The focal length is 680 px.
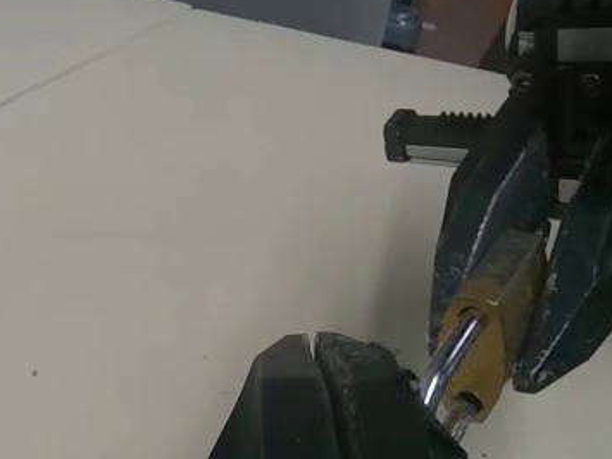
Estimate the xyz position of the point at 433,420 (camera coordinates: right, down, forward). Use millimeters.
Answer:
(14, 21, 73)

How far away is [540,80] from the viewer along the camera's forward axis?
0.15 meters

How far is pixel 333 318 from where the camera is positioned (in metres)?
0.26

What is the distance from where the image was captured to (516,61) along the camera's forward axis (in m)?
0.15

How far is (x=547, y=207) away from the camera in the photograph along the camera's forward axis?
14.0 centimetres

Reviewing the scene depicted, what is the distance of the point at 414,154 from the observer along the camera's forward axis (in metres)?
0.18

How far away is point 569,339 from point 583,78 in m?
0.06

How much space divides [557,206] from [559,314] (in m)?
0.04

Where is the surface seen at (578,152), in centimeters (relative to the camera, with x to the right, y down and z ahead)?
(5.7, -1.6, 14.8)

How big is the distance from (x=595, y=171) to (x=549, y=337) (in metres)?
0.04

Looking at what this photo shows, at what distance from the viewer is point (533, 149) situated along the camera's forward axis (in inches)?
5.50

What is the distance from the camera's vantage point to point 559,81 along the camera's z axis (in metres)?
0.15

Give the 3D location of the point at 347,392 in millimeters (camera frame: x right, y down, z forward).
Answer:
(4, 18, 74)

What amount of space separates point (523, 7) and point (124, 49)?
1.317 ft

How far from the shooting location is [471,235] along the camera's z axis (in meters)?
0.12

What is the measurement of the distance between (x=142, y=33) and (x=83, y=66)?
0.298 feet

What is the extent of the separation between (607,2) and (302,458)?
11.3 cm

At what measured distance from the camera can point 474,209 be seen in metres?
0.13
